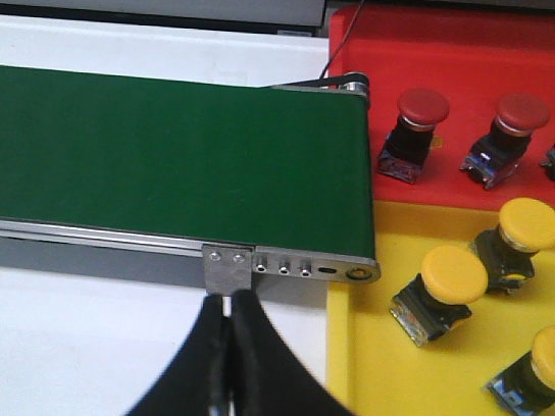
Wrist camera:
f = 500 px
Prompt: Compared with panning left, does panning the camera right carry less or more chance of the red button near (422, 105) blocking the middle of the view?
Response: More.

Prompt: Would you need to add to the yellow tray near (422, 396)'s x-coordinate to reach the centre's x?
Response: No.

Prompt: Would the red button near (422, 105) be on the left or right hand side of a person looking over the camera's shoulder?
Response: Right.

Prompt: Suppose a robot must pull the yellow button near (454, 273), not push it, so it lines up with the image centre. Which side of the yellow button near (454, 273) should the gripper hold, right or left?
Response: Left.

